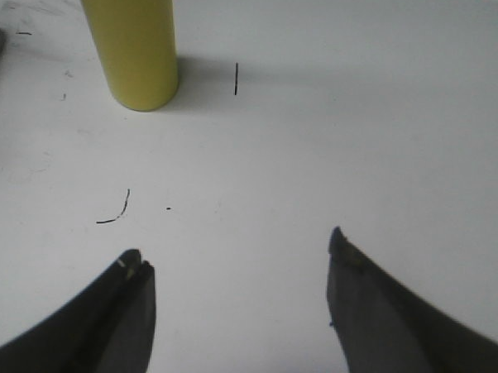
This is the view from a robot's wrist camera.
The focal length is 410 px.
how far till the fingertips are even with the bottle at pixel (127, 8)

185mm.

wrist cam: the bottle at pixel (127, 8) above or below the jaws' center line, how far

Up by 72mm.

How far to the side of the end effector does the bottle at pixel (127, 8) lie?

Left by 71mm.

